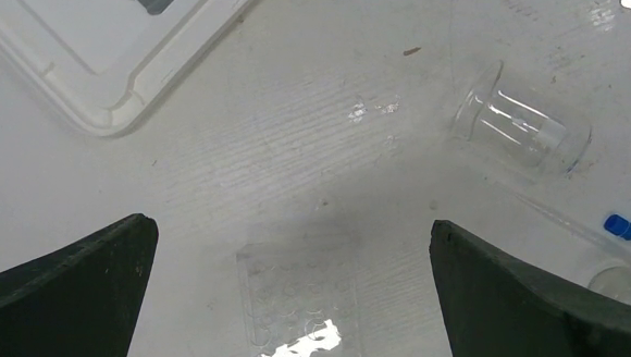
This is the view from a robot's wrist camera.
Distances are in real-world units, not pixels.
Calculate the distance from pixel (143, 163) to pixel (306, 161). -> That's roughly 12.1 cm.
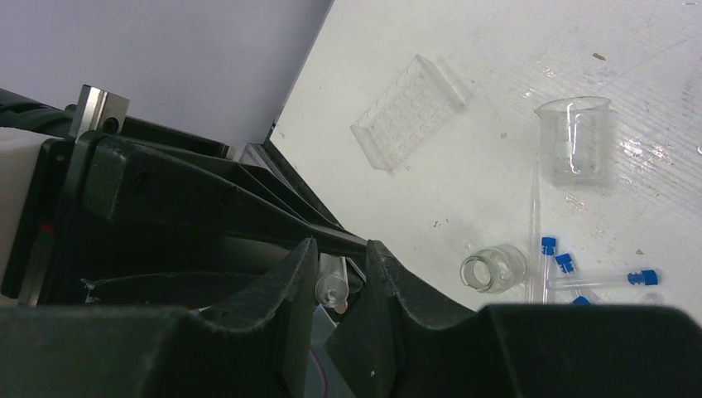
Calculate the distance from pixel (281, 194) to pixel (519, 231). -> That's roughly 29.3 cm.
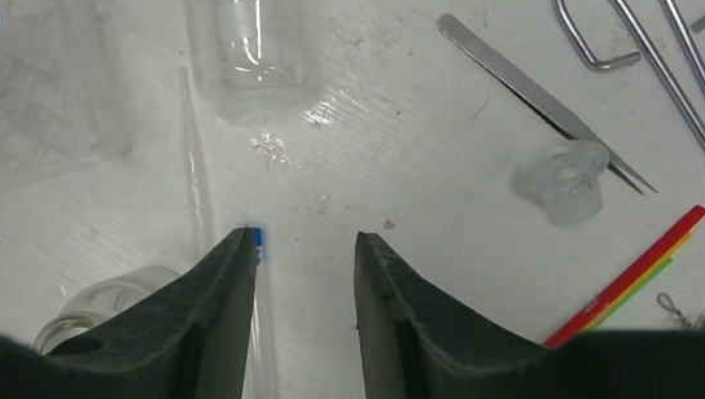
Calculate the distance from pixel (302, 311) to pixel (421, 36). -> That's roughly 14.0 cm.
